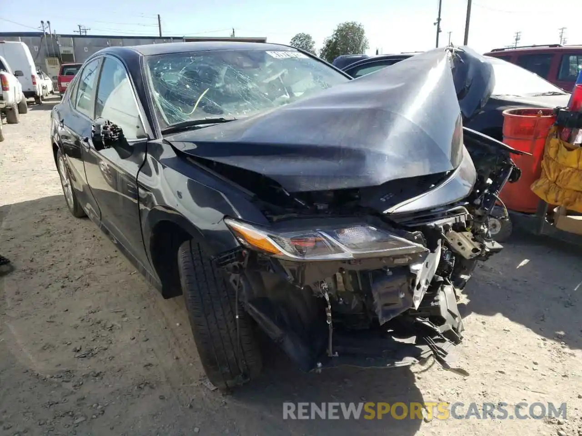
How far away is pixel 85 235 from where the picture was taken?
467cm

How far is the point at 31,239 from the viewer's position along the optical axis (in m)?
4.64

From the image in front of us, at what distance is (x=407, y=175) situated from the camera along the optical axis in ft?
6.73

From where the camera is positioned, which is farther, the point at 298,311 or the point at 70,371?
the point at 70,371

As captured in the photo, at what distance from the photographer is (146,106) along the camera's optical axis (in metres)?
2.70

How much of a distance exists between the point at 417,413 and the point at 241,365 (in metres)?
0.94

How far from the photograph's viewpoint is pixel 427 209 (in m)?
2.02

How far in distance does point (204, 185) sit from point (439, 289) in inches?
51.3

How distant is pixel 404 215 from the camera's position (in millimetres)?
1957

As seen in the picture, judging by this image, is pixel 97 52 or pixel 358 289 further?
pixel 97 52

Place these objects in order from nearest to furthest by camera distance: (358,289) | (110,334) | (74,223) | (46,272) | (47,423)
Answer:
(358,289)
(47,423)
(110,334)
(46,272)
(74,223)

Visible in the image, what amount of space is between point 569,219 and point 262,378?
3.01m

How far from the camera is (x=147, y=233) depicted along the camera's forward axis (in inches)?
102

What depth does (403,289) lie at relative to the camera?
6.24ft

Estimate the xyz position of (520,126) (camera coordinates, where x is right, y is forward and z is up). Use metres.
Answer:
(2.05, 3.99, 0.82)

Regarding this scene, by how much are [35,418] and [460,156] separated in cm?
269

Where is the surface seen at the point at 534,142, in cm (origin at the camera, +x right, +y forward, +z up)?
(217, 399, 67)

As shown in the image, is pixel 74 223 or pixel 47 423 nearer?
pixel 47 423

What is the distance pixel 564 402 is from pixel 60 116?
15.7ft

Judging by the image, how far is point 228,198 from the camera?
1.98 meters

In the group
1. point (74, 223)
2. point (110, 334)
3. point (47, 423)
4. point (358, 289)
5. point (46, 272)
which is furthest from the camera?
point (74, 223)

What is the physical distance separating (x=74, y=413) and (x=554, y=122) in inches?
165

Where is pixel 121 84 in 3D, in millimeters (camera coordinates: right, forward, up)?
(-1158, 3049, 915)
